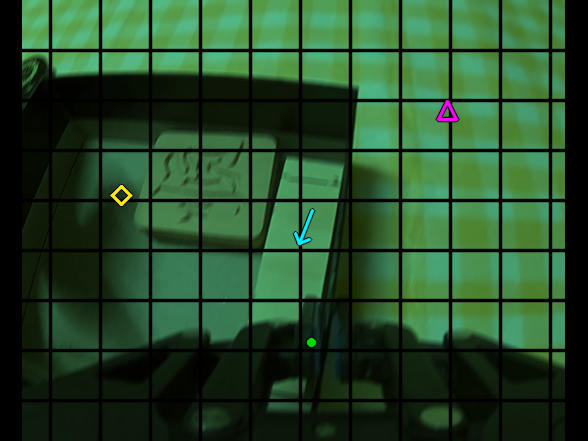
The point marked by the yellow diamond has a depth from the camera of 23.9 centimeters.
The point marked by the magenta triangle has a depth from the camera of 25.0 centimeters.
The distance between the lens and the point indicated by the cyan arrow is 20.2 centimeters.
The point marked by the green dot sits 10.0 centimeters from the camera.
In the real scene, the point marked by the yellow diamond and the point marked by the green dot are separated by 18.7 centimeters, point to point.
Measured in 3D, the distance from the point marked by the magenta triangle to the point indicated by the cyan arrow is 14.4 centimeters.
